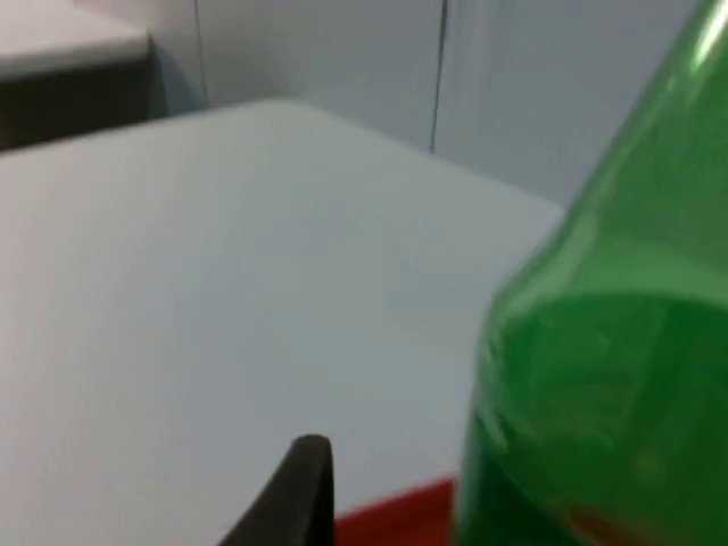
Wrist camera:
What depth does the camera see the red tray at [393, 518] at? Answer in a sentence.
In this image, the depth of the red tray at [393, 518] is roughly 10.2 in.

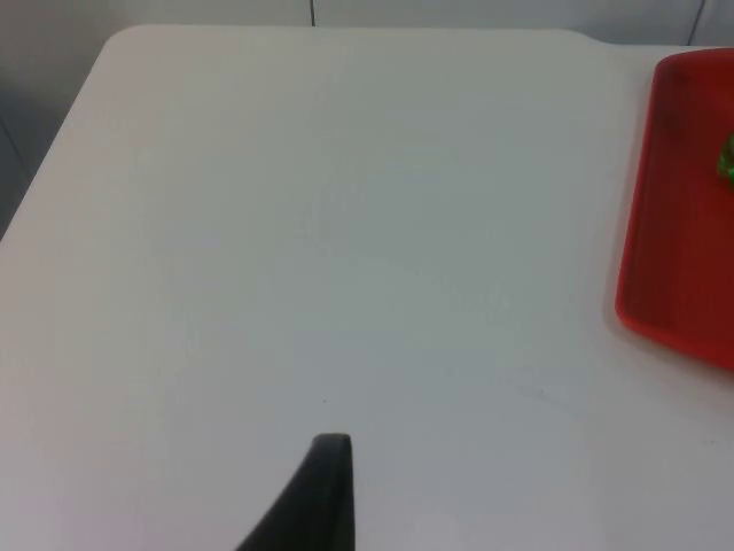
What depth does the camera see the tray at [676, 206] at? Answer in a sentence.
In this image, the depth of the tray at [676, 206] is roughly 22.0 in.

